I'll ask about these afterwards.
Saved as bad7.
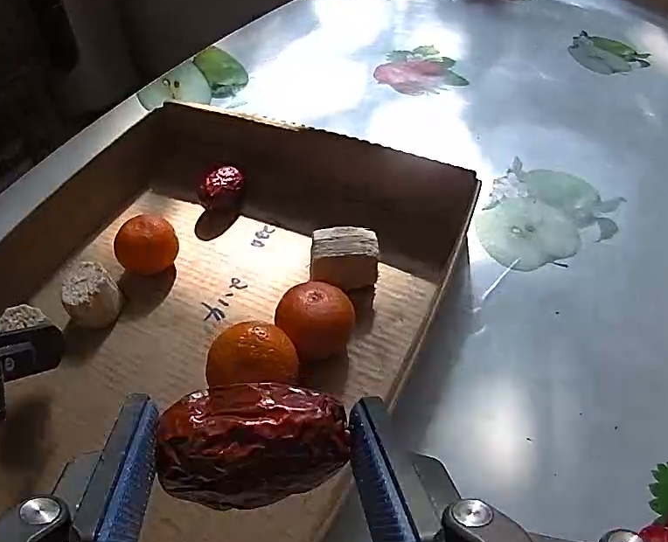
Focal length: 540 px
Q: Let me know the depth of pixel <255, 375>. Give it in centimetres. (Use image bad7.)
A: approximately 19.2 cm
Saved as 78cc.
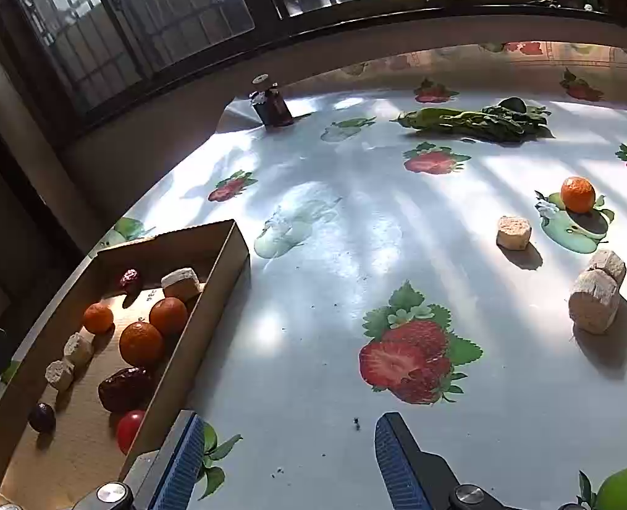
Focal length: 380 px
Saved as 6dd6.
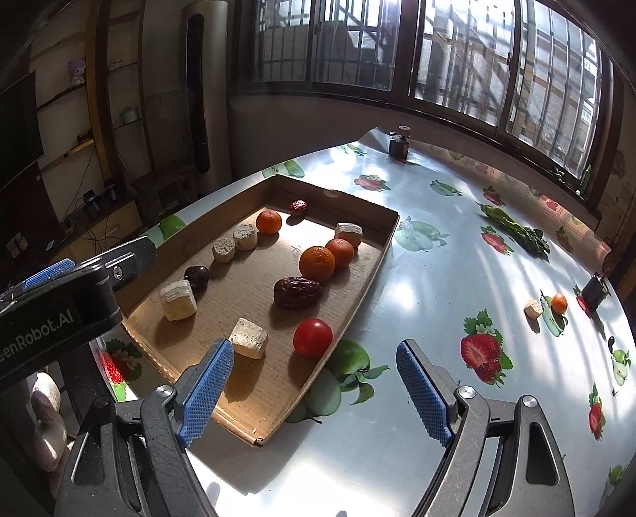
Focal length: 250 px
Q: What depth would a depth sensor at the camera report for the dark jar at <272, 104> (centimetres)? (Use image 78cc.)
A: approximately 66.5 cm
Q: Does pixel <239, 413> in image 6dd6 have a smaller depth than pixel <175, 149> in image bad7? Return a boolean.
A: true
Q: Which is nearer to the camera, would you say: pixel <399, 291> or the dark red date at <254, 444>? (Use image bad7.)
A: the dark red date at <254, 444>
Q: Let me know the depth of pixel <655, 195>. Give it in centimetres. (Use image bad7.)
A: approximately 28.8 cm
